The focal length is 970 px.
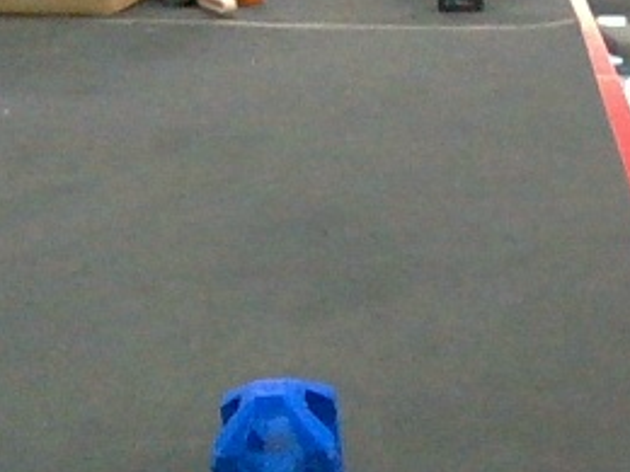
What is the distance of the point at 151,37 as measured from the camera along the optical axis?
149.2cm

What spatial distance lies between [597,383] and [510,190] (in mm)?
344

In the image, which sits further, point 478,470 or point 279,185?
point 279,185

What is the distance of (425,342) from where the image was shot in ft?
1.981

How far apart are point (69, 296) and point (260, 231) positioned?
163mm

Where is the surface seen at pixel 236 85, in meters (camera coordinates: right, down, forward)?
(-0.088, -0.174, 1.223)

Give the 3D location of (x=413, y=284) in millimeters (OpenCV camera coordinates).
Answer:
(69, 34, 691)

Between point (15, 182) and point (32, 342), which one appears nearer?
point (32, 342)

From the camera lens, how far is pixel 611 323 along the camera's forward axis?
61.1cm

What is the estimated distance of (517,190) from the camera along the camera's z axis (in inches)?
33.88

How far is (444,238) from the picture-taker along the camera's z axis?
2.517 feet

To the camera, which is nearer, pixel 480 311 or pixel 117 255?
pixel 480 311

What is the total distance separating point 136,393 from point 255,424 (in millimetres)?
224

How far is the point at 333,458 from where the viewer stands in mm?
354

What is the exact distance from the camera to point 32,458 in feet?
1.678

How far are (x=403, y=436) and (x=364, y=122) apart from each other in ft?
1.991

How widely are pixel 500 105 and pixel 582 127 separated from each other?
0.385 ft

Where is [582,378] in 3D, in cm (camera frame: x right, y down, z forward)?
(15.5, 8.2, 54.8)

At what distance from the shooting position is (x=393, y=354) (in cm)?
59.3

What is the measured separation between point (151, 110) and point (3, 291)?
1.498ft

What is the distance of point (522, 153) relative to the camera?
3.125ft

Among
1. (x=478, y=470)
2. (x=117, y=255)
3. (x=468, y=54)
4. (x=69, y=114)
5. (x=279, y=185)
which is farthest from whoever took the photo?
(x=468, y=54)

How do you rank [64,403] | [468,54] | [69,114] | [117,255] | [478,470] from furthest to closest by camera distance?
[468,54] → [69,114] → [117,255] → [64,403] → [478,470]
